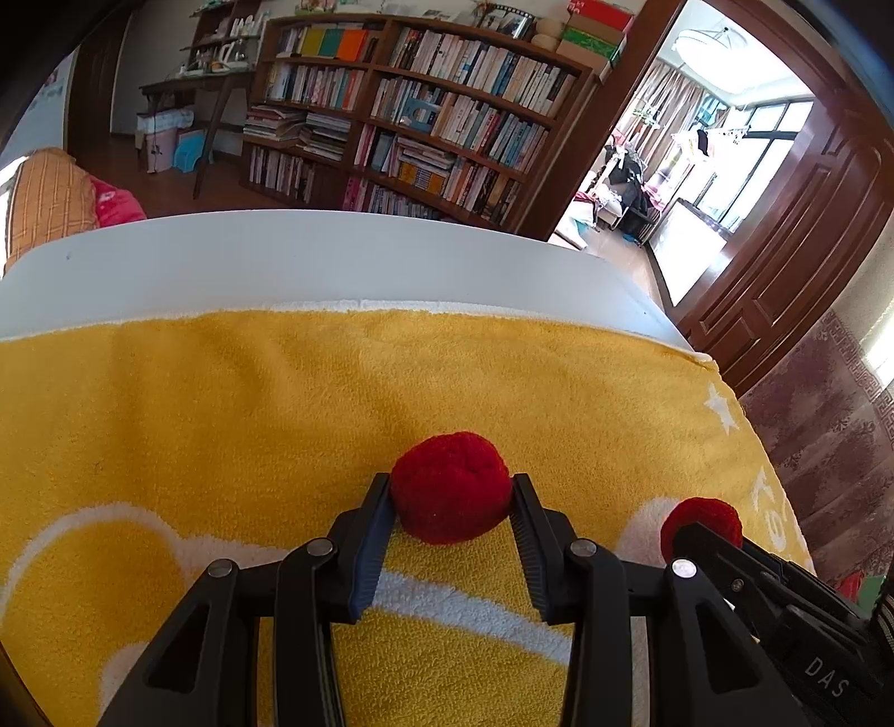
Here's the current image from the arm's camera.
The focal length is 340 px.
**Question:** Determine the physical width of the red pom-pom at (451, 485). Tell me briefly.
**Answer:** That'd be about 4 cm.

**Question:** Depth reading at the yellow towel? Tell me briefly.
**Answer:** I'd say 10 cm.

**Question:** Say which is more distant from the camera: the bookshelf at (479, 170) or the red pom-pom at (451, 485). Tell me briefly.
**Answer:** The bookshelf is the more distant one.

